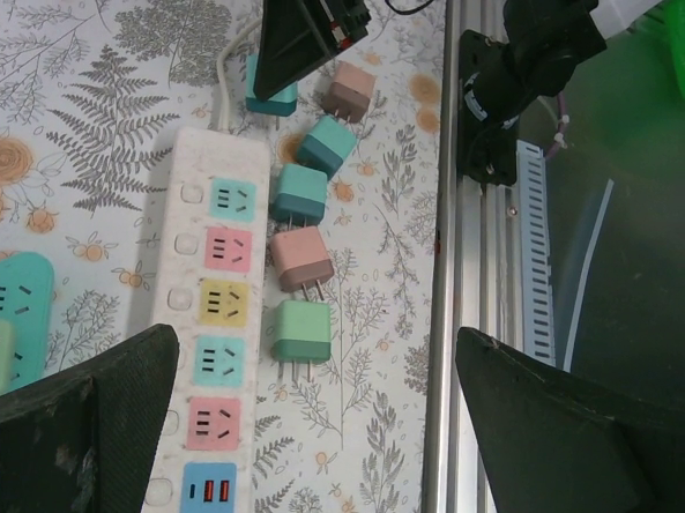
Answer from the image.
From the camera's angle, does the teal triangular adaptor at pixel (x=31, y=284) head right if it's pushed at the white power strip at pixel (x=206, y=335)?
Yes.
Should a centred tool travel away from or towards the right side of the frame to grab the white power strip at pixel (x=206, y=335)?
Away from.
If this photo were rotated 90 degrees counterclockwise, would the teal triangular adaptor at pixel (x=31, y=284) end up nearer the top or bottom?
Bottom.
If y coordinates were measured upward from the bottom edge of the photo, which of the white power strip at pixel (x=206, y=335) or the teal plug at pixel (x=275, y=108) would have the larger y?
The teal plug.
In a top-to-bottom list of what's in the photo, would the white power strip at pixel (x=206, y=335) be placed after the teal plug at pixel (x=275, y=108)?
Yes.
